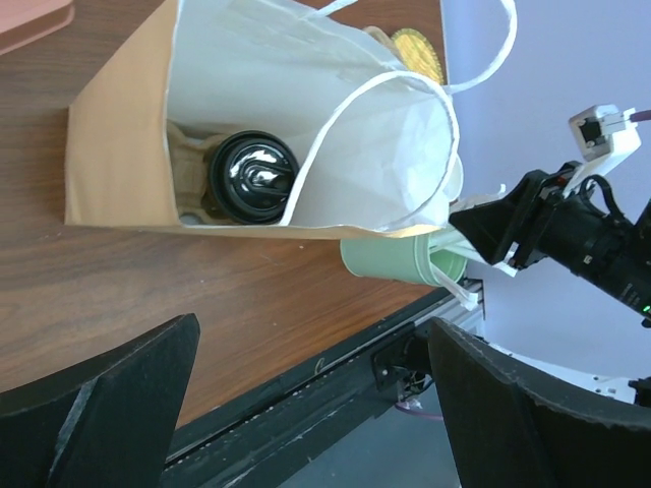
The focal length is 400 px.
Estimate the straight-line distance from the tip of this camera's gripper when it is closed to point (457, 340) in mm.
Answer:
59

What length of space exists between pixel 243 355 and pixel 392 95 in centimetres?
35.7

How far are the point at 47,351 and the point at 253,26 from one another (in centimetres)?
33.7

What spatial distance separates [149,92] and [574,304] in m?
0.86

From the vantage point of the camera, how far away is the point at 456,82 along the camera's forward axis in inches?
34.16

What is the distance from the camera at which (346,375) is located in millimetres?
628

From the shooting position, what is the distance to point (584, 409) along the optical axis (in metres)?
0.06

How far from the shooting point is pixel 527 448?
61 millimetres

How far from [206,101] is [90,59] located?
0.14 m

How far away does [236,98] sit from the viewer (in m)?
0.33

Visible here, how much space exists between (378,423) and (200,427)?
335 mm

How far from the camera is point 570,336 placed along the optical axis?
0.81m

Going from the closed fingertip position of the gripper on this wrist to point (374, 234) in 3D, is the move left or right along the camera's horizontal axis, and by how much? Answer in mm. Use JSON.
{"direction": "right", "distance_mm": 37}

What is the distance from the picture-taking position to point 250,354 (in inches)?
20.07

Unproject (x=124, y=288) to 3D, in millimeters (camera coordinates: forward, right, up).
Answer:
(403, -212, -42)

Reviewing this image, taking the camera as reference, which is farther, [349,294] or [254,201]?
[349,294]

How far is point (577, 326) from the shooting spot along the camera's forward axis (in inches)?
31.36

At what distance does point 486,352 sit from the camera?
98 millimetres

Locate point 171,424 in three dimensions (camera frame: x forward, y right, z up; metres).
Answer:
(0.109, -0.045, -0.049)

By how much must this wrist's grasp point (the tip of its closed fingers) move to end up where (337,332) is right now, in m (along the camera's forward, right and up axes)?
(0.467, 0.016, -0.108)

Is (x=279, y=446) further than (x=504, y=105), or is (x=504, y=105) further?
(x=504, y=105)

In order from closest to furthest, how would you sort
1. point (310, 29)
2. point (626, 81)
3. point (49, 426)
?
point (49, 426)
point (310, 29)
point (626, 81)

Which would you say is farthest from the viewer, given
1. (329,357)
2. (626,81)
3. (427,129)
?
(626,81)

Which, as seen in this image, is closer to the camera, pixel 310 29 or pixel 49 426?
pixel 49 426

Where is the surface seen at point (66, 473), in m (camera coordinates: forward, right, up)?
(0.065, -0.044, -0.038)

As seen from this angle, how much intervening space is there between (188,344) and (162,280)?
33.6 centimetres

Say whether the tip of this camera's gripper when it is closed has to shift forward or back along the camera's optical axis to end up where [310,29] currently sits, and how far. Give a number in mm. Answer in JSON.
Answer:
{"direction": "forward", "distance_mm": 84}
